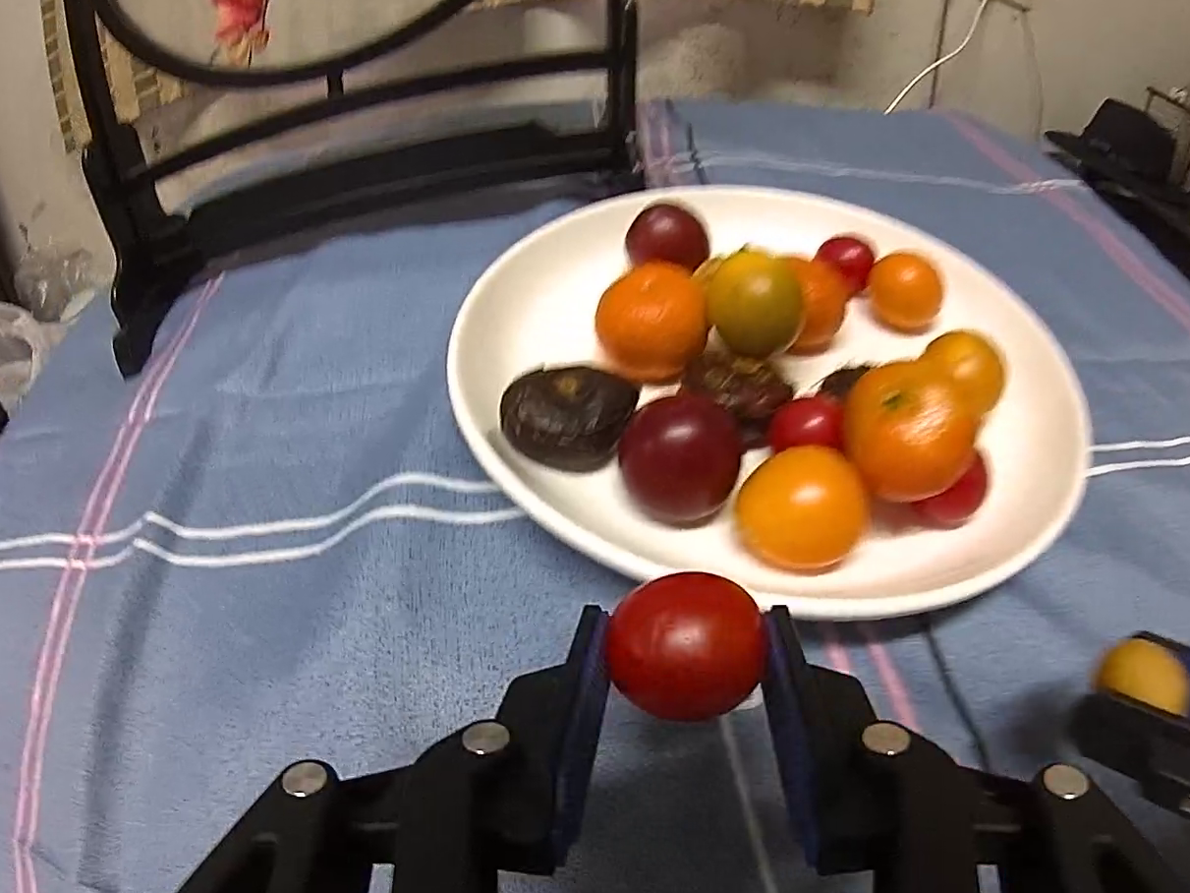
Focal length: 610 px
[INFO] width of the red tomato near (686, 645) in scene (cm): 3.0
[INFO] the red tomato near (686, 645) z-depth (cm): 10.5
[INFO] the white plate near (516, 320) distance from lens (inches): 9.6
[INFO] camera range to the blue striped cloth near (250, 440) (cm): 22.0
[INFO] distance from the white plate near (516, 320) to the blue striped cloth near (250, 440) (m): 0.135
